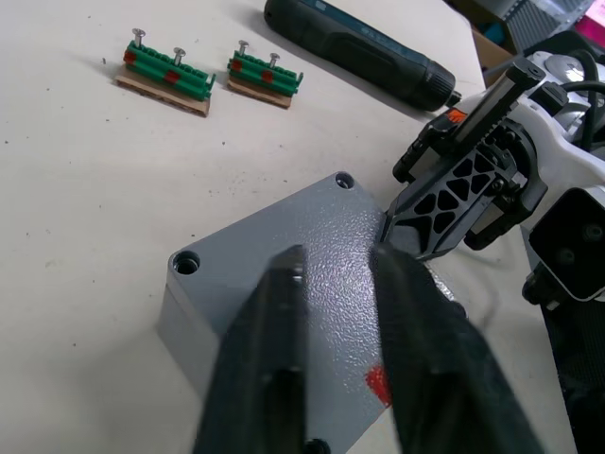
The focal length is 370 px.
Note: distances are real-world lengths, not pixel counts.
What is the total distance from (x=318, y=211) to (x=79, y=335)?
10.0cm

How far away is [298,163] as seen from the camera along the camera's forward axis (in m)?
0.236

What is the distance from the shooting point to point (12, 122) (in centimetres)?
17.1

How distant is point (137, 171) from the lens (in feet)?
0.608

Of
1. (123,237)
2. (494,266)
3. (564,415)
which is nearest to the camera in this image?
(123,237)

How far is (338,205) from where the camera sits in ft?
0.477

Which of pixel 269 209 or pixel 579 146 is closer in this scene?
pixel 269 209

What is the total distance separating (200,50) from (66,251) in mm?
168

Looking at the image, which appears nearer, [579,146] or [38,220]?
[38,220]

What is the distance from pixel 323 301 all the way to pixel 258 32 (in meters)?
0.253

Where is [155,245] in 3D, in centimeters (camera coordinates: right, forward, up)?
(-6.7, 16.8, -0.9)

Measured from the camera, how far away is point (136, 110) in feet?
0.670

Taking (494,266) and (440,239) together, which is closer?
(440,239)

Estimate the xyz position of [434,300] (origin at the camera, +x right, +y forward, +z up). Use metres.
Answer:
(0.026, 0.073, -0.015)

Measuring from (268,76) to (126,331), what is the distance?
175 mm

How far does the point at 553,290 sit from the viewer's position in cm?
19.3

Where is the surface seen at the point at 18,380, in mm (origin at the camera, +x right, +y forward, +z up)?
(-96, 123, -52)

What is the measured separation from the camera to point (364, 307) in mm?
123

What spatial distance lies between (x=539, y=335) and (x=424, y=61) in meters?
0.224

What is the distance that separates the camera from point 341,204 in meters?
0.146

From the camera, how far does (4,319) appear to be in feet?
0.427

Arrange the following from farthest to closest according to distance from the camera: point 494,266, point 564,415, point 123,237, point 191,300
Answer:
point 494,266 → point 564,415 → point 123,237 → point 191,300

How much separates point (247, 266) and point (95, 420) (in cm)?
7.6
